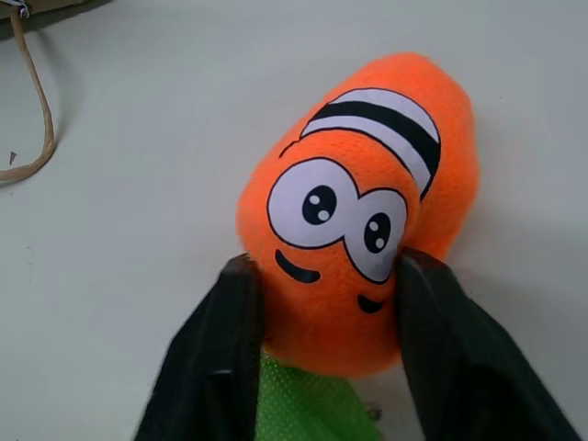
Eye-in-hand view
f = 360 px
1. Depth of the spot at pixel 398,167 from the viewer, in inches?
3.4 inches
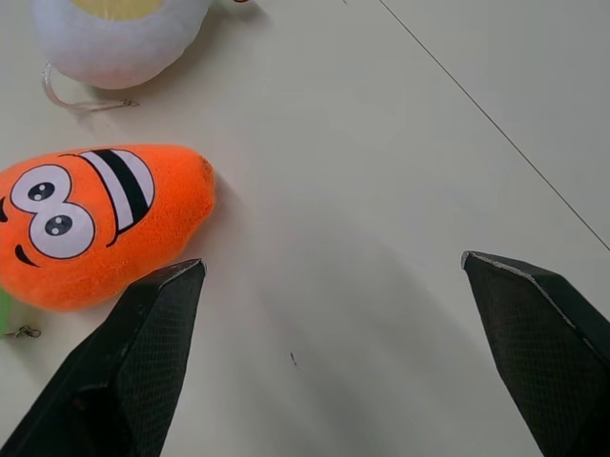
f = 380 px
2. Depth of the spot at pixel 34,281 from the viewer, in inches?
5.7 inches
